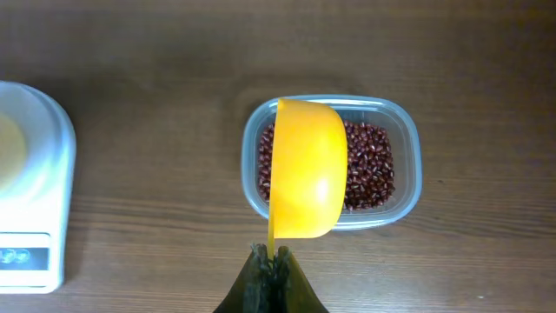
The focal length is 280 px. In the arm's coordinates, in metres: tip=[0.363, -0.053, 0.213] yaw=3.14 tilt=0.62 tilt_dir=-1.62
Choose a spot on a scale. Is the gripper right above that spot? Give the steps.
Scale: at (37, 174)
Spot straight below the gripper: (270, 226)
Offset right in the picture ≈ -0.238 m
Offset up in the picture ≈ 0.052 m
Picture right, in the arm's axes = (cos(yaw), sin(yaw)) = (cos(3.14), sin(3.14)) = (-1.000, 0.002)
Picture up, in the arm's axes = (-sin(yaw), cos(yaw)) = (-0.002, -1.000)
Move = offset right · picture right + offset up · picture up = -0.238 · (-1.000, 0.002) + 0.052 · (-0.002, -1.000) = (0.238, -0.052) m
New position = tip + move = (0.363, -0.053) + (0.238, -0.052) = (0.601, -0.105) m
Length of the move = √(0.238² + (-0.052)²) = 0.244 m
Lined up (within 0.02 m)? 0.244 ≥ 0.02, so no
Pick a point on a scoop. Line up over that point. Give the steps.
Scoop: at (309, 146)
Spot straight below the gripper: (270, 226)
Offset right in the picture ≈ 0.011 m
Offset up in the picture ≈ 0.037 m
Picture right, in the arm's axes = (cos(yaw), sin(yaw)) = (cos(3.14), sin(3.14)) = (-1.000, 0.002)
Picture up, in the arm's axes = (-sin(yaw), cos(yaw)) = (-0.002, -1.000)
Move = offset right · picture right + offset up · picture up = 0.011 · (-1.000, 0.002) + 0.037 · (-0.002, -1.000) = (-0.011, -0.037) m
New position = tip + move = (0.363, -0.053) + (-0.011, -0.037) = (0.352, -0.090) m
Length of the move = √((-0.011)² + (-0.037)²) = 0.039 m
Lined up to begin with (within 0.02 m)? 0.039 ≥ 0.02, so no
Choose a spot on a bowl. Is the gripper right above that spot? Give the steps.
Bowl: at (377, 111)
Spot straight below the gripper: (270, 226)
Offset right in the picture ≈ 0.100 m
Offset up in the picture ≈ 0.109 m
Picture right, in the arm's axes = (cos(yaw), sin(yaw)) = (cos(3.14), sin(3.14)) = (-1.000, 0.002)
Picture up, in the arm's axes = (-sin(yaw), cos(yaw)) = (-0.002, -1.000)
Move = offset right · picture right + offset up · picture up = 0.100 · (-1.000, 0.002) + 0.109 · (-0.002, -1.000) = (-0.100, -0.109) m
New position = tip + move = (0.363, -0.053) + (-0.100, -0.109) = (0.263, -0.162) m
Length of the move = √((-0.100)² + (-0.109)²) = 0.148 m
Lined up (within 0.02 m)? 0.148 ≥ 0.02, so no
